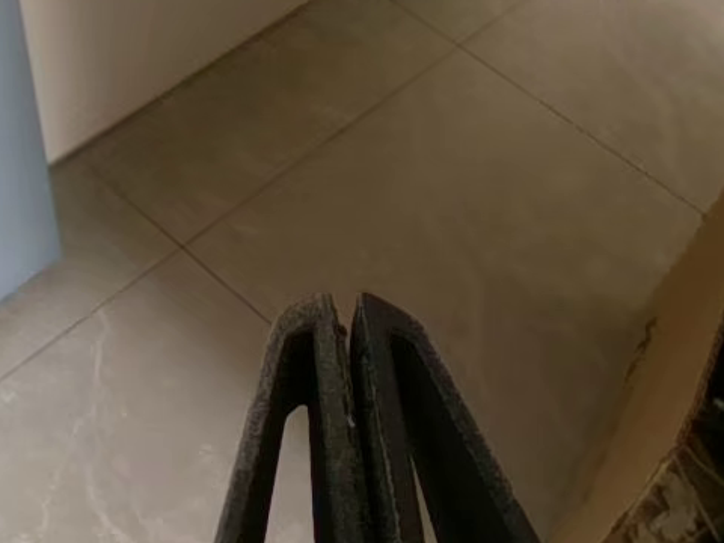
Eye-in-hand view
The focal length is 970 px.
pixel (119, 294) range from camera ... 4.1ft
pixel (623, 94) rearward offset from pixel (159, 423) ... 1.4ft
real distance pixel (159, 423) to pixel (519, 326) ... 1.6ft
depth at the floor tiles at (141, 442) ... 3.8ft
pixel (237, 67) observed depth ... 5.0ft
